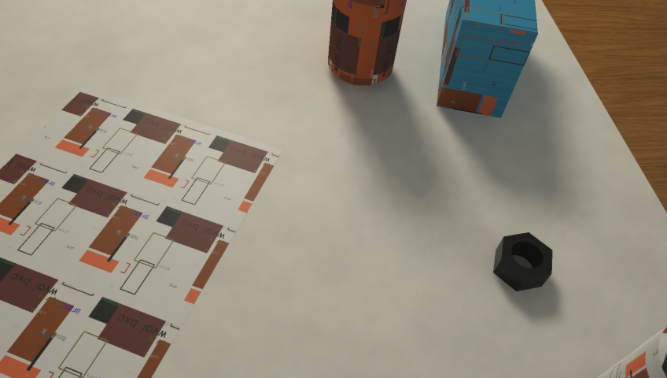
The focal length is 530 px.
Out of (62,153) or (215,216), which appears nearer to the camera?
(215,216)

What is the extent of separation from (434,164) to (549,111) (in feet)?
0.506

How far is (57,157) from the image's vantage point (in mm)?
459

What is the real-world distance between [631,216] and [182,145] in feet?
1.332

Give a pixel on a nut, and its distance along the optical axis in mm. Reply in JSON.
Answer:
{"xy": [528, 252], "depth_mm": 423}

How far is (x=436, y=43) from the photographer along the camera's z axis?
605 mm

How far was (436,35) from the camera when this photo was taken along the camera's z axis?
0.615 m

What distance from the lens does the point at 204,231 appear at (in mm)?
423

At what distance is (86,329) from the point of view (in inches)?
14.38

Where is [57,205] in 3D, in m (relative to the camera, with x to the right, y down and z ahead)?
(-0.224, 0.013, 0.428)

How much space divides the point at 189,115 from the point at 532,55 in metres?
0.389

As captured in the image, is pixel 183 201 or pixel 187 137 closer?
pixel 183 201

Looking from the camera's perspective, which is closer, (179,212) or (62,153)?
(179,212)

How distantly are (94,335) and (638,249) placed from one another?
17.00 inches

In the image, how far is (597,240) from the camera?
17.57 inches

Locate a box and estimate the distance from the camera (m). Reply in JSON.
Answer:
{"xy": [484, 53], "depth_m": 0.479}

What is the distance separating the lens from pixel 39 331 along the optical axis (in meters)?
0.362

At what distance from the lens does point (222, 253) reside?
0.411m

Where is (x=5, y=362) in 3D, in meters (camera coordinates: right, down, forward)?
(-0.216, 0.114, 0.347)
